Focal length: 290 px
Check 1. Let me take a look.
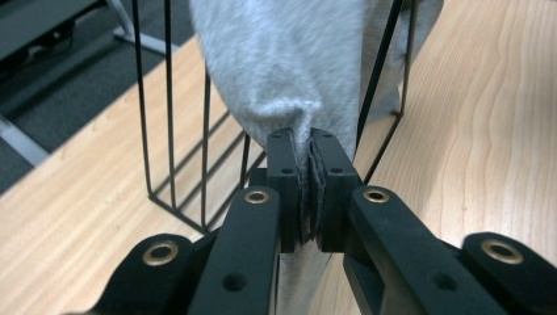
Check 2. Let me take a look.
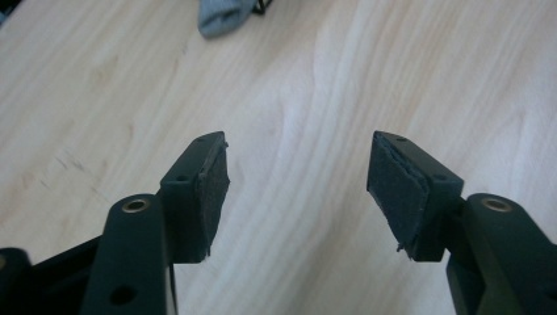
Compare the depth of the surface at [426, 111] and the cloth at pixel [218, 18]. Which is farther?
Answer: the cloth at pixel [218, 18]
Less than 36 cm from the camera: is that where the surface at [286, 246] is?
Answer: yes
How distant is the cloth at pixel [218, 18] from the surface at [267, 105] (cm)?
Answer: 8.9 cm
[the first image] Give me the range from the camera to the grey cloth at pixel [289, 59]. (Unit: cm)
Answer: 13.0 cm
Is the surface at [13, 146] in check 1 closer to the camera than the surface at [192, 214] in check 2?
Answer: no
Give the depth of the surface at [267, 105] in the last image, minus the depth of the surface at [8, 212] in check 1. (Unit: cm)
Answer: -6.9 cm
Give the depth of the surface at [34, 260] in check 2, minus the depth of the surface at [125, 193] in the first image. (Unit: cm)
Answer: -6.3 cm
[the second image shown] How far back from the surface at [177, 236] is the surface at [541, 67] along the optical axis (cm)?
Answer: 8.1 cm
